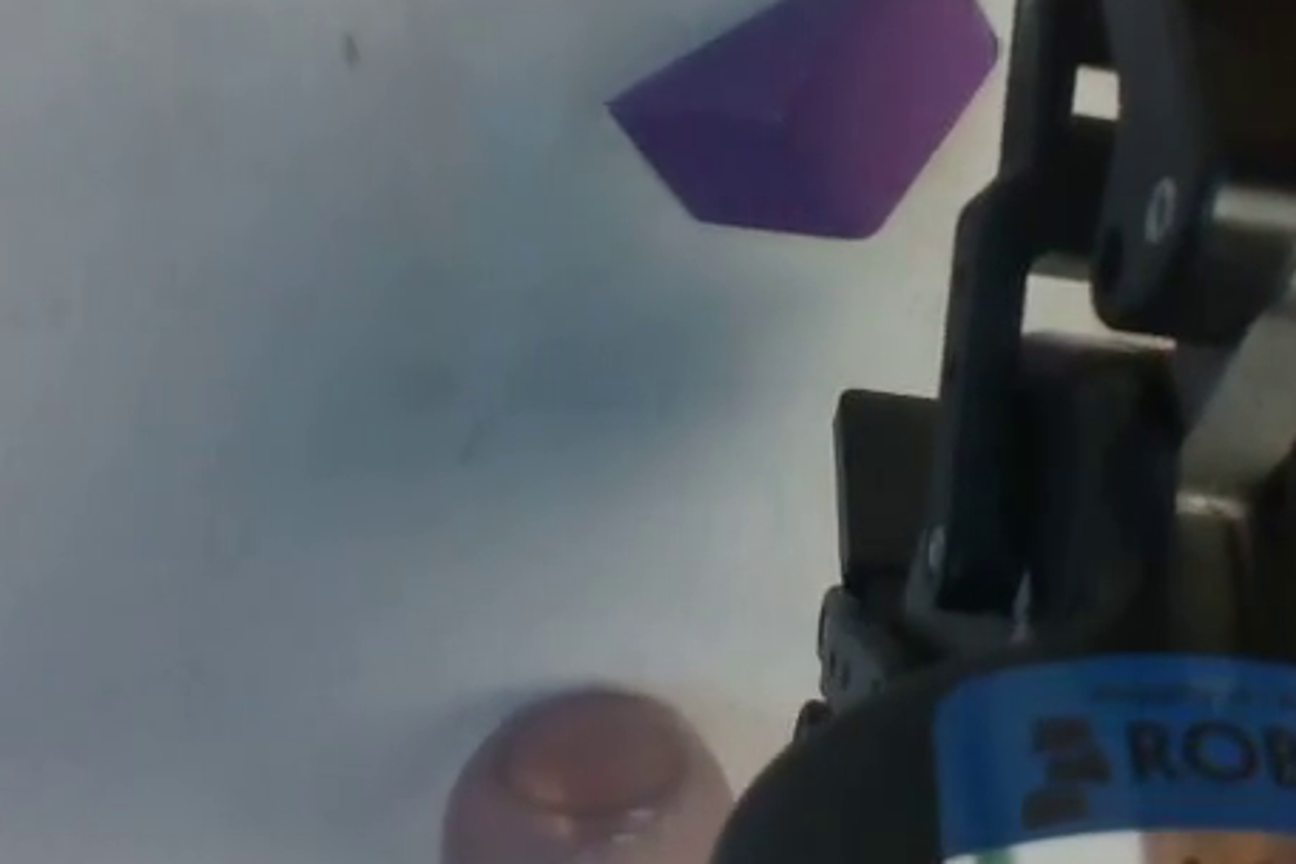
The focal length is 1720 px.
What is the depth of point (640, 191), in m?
0.290
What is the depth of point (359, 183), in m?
0.285
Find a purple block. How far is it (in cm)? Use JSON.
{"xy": [802, 120], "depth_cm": 24.9}
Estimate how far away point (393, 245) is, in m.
0.294
